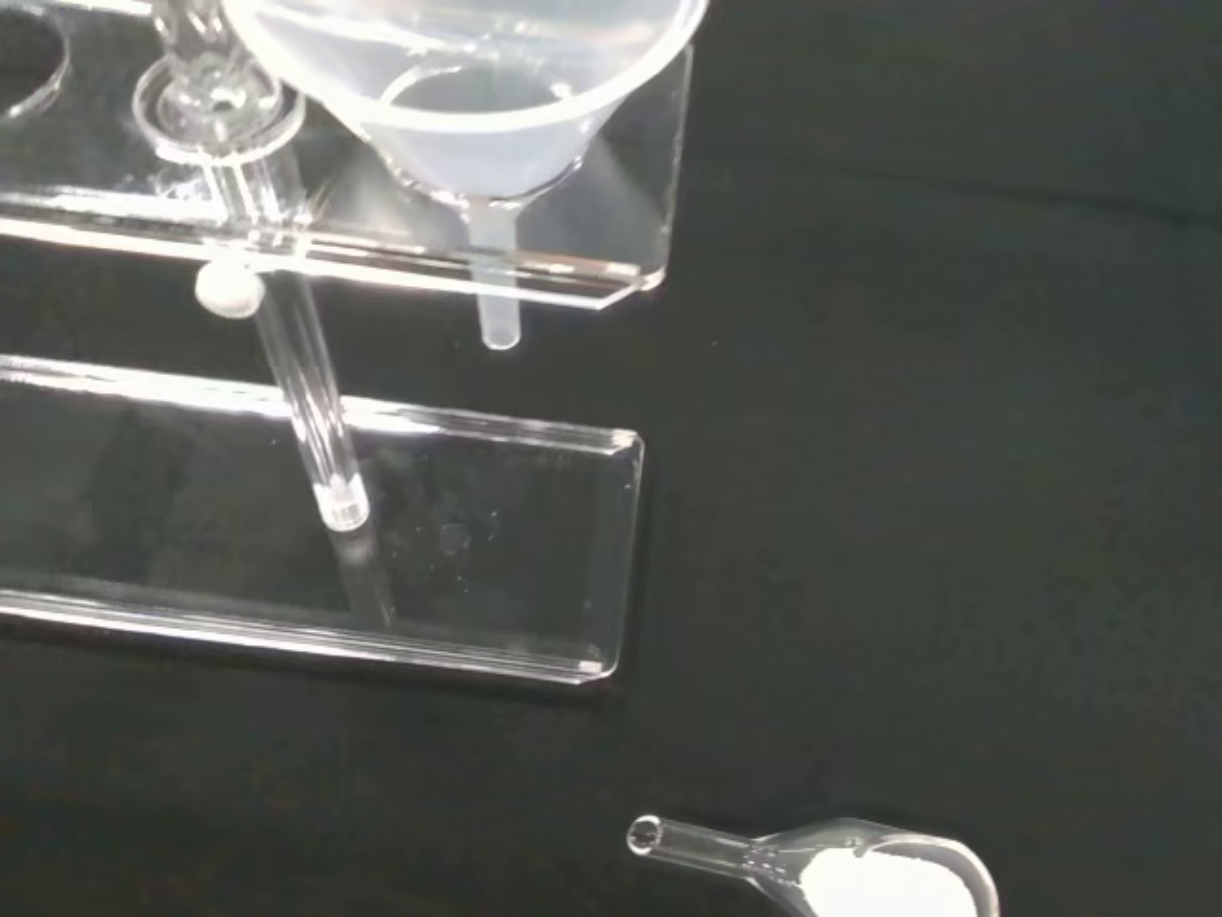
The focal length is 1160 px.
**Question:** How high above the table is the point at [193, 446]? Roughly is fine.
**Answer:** Roughly 0 mm

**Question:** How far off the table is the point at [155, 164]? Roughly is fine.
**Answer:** Roughly 183 mm

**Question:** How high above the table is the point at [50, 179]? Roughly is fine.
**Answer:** Roughly 183 mm

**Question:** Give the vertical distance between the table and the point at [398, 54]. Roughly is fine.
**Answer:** Roughly 201 mm

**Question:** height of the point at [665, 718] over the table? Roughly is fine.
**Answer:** Roughly 0 mm

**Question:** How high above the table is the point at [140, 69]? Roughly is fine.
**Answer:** Roughly 185 mm

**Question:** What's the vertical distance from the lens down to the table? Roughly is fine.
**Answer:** Roughly 357 mm

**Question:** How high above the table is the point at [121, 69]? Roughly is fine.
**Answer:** Roughly 185 mm

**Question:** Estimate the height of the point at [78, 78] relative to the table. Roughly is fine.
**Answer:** Roughly 184 mm

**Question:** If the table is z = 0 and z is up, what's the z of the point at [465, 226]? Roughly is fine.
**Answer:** Roughly 185 mm

